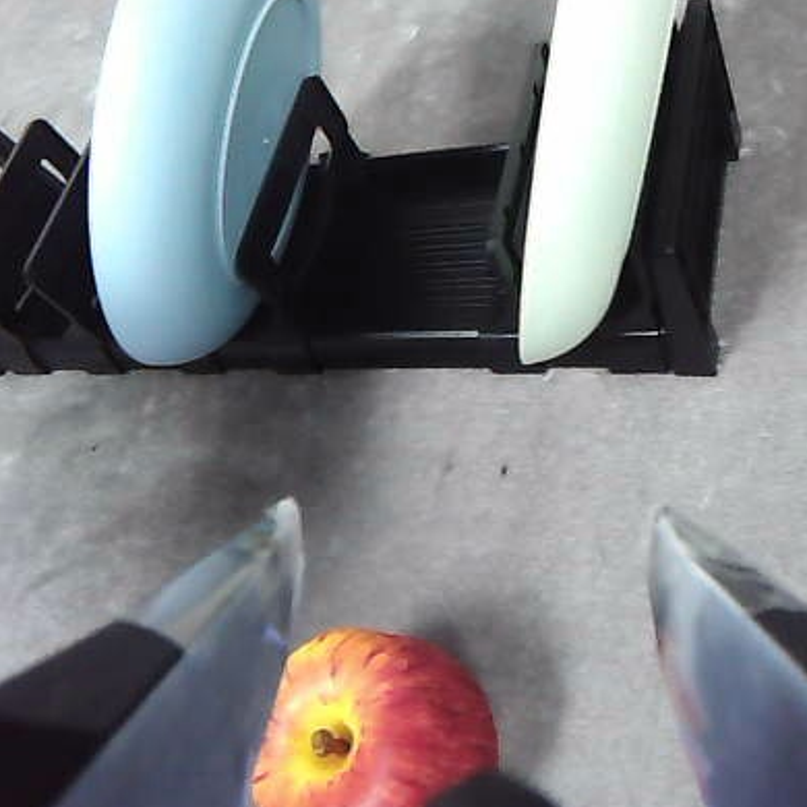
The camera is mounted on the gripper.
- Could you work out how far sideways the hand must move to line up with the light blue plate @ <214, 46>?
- Left: 8.3 centimetres
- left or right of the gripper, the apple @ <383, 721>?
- Left
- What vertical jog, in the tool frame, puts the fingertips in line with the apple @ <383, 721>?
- Down: 11.9 centimetres
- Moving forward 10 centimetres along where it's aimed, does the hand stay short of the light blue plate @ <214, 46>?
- Yep
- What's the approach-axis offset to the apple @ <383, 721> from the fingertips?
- 9.3 centimetres
